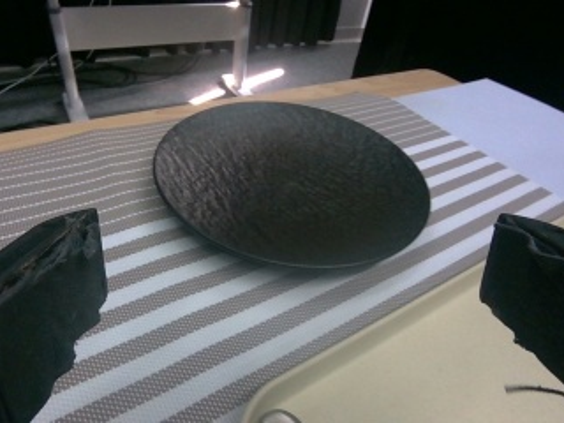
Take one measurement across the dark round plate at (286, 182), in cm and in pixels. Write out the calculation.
Physical span ≈ 20.0 cm
Opposite edges: (153, 163), (428, 206)
Apparent span = √((428 - 153)² + (206 - 163)²) = 278 px
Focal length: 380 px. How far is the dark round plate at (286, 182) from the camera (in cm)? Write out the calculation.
Depth = focal length · physical span / apparent span = 380 · 20.0 / 278 = 27.3 cm
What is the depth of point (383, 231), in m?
0.26
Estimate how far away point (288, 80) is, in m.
2.08
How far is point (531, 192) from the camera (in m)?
0.35
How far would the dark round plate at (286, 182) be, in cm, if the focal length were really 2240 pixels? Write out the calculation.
Depth = focal length · physical span / apparent span = 2240 · 20.0 / 278 = 161.2 cm
